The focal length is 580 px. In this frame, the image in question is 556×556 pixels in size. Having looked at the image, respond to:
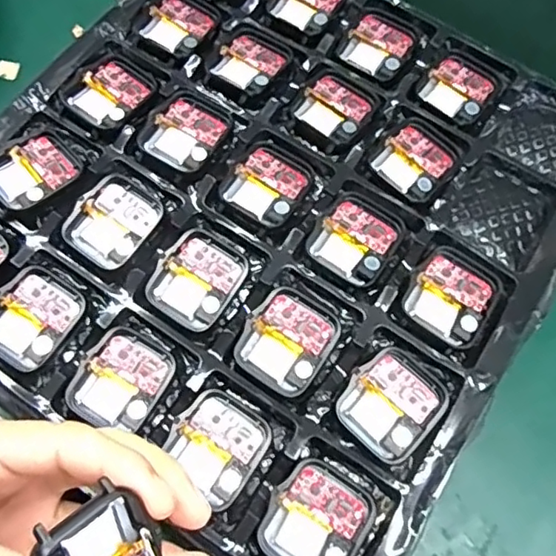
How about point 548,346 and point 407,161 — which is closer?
point 407,161

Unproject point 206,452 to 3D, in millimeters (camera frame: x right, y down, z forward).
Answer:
(-30, 73, 244)

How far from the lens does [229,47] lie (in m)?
0.315

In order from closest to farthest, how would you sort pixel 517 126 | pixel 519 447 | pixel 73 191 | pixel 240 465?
pixel 240 465 < pixel 73 191 < pixel 517 126 < pixel 519 447

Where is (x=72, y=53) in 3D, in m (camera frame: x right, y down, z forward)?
(-0.109, -0.119, 0.301)

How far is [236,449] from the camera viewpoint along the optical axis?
245 mm

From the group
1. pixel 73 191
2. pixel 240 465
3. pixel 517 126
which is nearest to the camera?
pixel 240 465

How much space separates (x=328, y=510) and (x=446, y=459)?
0.053 metres

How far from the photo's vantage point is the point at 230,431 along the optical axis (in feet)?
0.811

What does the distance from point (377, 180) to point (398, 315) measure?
0.072 metres

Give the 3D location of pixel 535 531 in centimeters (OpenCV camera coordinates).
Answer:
(14.9, 14.8, 34.9)

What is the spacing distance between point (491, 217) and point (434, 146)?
0.046m

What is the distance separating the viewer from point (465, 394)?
0.831 feet

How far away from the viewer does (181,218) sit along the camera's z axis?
0.900 ft

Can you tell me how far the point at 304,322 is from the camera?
0.262 metres

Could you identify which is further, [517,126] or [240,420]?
[517,126]

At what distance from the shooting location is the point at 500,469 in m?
0.361

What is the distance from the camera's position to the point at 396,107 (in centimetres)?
30.8

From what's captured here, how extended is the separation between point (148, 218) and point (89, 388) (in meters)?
0.083

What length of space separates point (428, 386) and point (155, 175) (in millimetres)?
162

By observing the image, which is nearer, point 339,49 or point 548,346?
point 339,49

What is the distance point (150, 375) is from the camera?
25.4 centimetres

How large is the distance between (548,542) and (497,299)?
0.172 metres
